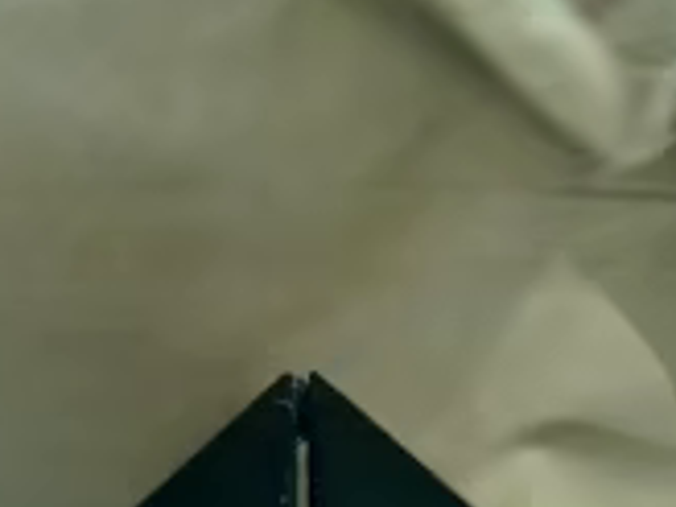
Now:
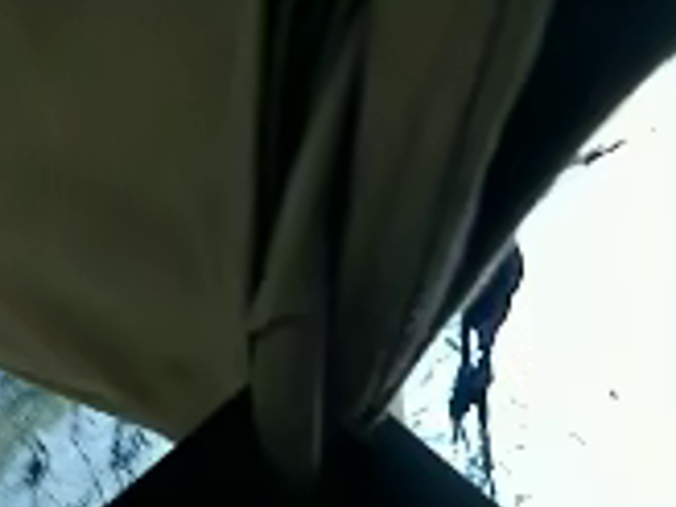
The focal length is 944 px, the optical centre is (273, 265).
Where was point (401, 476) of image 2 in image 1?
on the gripper
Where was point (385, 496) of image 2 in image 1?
on the gripper
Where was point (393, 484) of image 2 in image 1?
on the gripper
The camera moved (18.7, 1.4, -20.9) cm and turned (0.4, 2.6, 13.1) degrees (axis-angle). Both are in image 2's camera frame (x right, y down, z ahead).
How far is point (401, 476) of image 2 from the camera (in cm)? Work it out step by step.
In image 1: it moves with the camera, so can't triangulate
Depth by eye: about 12.3 cm
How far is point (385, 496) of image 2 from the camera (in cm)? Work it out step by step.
In image 1: it moves with the camera, so can't triangulate
Depth by eye: about 11.8 cm
